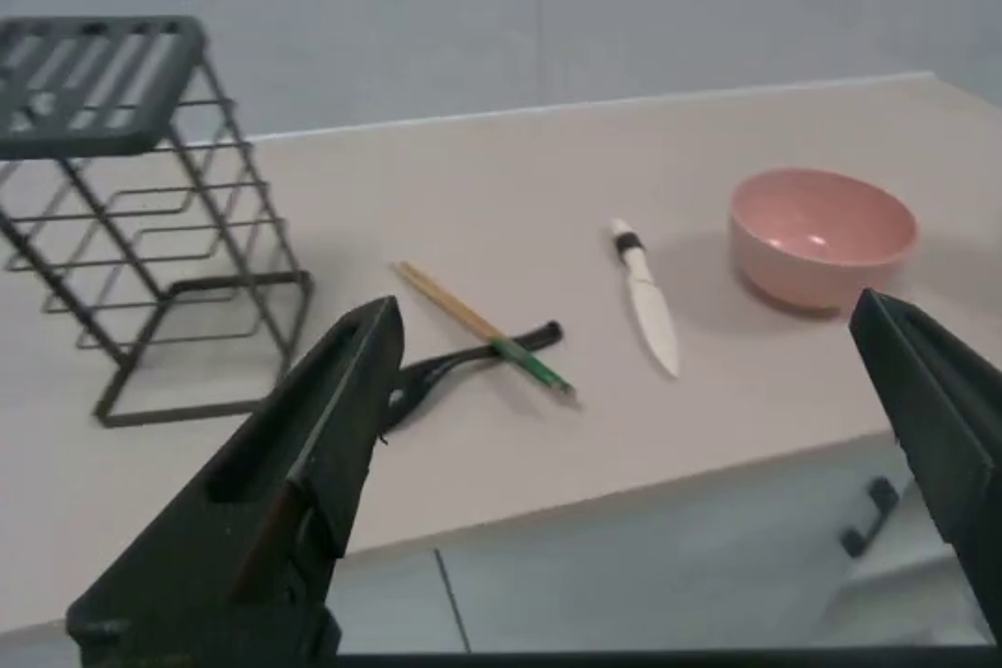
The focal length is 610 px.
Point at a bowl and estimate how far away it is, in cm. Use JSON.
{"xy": [821, 231], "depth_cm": 53.9}
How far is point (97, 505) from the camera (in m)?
0.34
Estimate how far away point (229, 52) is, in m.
0.65
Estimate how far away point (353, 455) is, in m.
0.10
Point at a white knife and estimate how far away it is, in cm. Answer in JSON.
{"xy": [648, 299], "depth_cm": 48.1}
